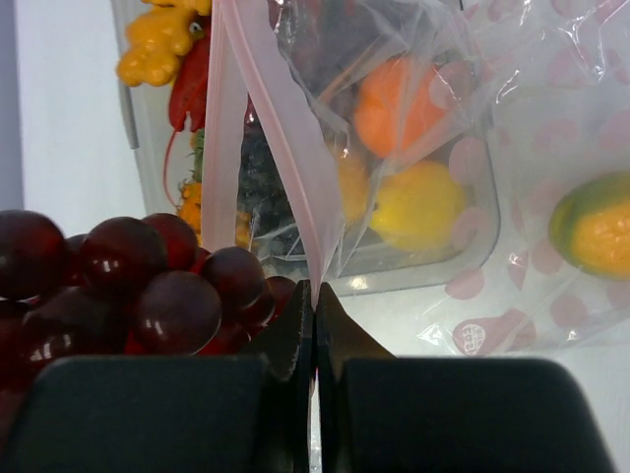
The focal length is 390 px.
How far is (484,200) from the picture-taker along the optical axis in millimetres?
290

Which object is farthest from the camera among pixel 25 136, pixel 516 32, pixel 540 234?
pixel 25 136

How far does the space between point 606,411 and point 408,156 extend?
0.247 meters

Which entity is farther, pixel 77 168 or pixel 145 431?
pixel 77 168

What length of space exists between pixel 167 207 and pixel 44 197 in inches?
14.29

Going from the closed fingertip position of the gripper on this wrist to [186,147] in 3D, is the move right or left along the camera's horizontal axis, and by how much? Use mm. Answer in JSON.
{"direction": "left", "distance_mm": 129}

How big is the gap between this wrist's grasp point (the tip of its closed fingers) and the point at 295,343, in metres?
0.062

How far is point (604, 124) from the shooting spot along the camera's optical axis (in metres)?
0.270

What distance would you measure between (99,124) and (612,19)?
1.886 ft

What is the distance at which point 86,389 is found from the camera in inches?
1.30

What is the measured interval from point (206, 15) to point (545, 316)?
37.9cm

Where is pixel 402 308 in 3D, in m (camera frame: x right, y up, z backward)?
(0.070, -0.058, -0.326)

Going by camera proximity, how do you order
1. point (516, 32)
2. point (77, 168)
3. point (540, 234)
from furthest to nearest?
point (77, 168)
point (540, 234)
point (516, 32)

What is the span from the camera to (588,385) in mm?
295

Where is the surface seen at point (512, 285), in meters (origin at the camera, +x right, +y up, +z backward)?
(0.153, -0.035, -0.302)

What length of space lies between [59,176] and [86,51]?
186mm

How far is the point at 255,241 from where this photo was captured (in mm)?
307

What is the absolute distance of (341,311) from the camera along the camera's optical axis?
0.364ft

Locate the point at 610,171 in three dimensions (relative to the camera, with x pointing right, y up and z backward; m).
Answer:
(0.207, 0.049, -0.271)

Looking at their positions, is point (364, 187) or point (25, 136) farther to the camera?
point (25, 136)

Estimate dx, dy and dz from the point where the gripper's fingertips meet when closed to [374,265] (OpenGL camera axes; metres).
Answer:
(0.046, 0.000, -0.159)

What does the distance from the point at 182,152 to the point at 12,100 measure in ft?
1.578

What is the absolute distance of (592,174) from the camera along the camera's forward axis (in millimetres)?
274

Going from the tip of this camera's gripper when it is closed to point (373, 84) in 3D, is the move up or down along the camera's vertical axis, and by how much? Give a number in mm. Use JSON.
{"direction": "up", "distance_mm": 134}

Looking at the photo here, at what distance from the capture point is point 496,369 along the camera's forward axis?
3.4cm

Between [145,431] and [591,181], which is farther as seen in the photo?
[591,181]

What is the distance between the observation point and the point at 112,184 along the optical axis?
1.730 ft
